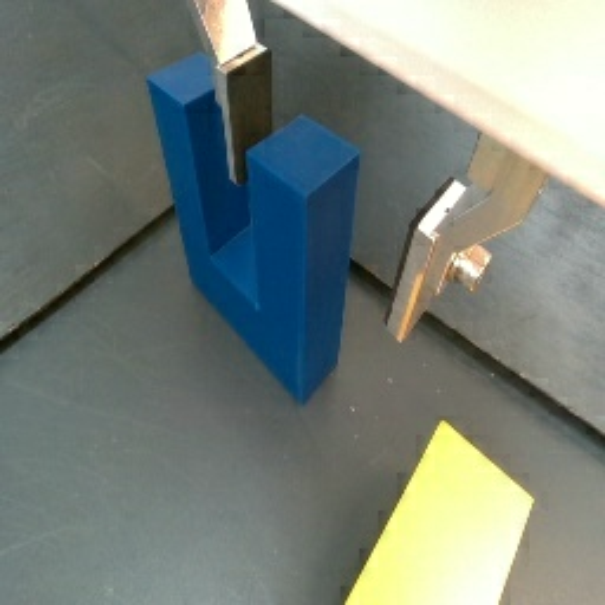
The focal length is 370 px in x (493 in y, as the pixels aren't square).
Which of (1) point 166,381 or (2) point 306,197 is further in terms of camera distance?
(1) point 166,381

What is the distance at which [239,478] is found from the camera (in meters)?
0.175

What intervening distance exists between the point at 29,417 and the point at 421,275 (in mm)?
199

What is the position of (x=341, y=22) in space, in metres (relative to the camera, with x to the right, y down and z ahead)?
(0.010, -0.046, 0.079)

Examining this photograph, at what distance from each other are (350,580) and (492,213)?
122 mm

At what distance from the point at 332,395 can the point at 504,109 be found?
148 millimetres

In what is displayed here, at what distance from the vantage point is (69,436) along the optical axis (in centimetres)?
18.5

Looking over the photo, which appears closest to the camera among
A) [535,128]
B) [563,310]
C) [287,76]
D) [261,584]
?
[535,128]

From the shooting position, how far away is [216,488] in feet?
0.566

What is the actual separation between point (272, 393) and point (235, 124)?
10.8cm

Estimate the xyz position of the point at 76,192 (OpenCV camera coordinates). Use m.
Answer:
(-0.138, -0.053, 0.232)

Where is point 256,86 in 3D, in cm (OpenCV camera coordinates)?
(-1.4, -5.8, 12.9)

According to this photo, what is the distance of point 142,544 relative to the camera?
6.27 inches

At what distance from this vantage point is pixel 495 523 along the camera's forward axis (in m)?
0.129

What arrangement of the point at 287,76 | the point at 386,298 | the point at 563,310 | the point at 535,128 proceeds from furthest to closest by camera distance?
the point at 287,76 > the point at 386,298 > the point at 563,310 > the point at 535,128

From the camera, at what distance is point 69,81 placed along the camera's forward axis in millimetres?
233

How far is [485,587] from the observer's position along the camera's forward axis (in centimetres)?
11.9

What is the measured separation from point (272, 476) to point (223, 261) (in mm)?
87

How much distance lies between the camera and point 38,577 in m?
0.153

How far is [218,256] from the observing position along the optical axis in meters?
0.201

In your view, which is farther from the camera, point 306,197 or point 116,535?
point 116,535

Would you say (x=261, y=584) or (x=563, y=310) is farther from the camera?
(x=563, y=310)
